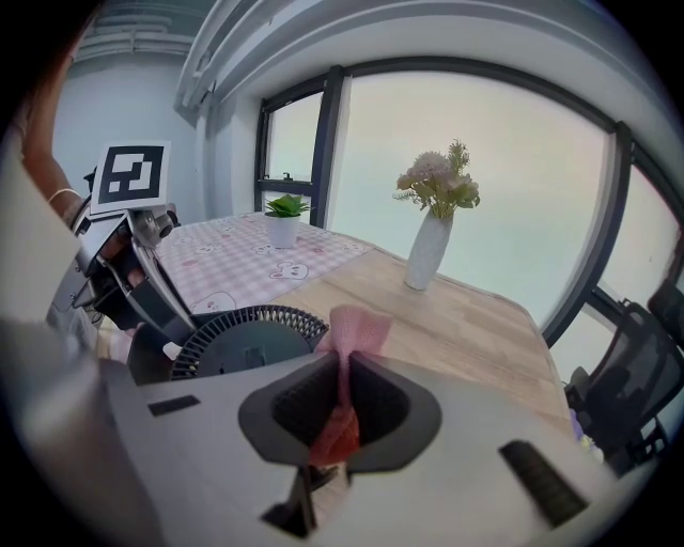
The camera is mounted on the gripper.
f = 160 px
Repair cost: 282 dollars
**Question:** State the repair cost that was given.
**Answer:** The repair cost is 282 dollars.

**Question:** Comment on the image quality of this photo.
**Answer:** The wide-angle view is bright and mostly clear, with curved distortion, dark corners and some blur at the near left edge.

**Question:** What's the 3D distance the cloth at column 355, row 333 to pixel column 403, row 230?
**Answer:** approx. 94.6 centimetres

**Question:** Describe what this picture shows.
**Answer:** A gripper holds a piece of pink and red material over a wooden table with a checkered cloth, a potted plant and a vase of flowers, while another device with a black-and-white marker is visible on the left.

**Question:** which one closer to camera, the cloth at column 355, row 333 or pixel column 403, row 230?
**Answer:** the cloth at column 355, row 333

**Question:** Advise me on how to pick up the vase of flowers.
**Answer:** Grip the body gently and keep it upright.

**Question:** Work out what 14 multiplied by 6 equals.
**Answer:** 14 multiplied by 6 equals 84.

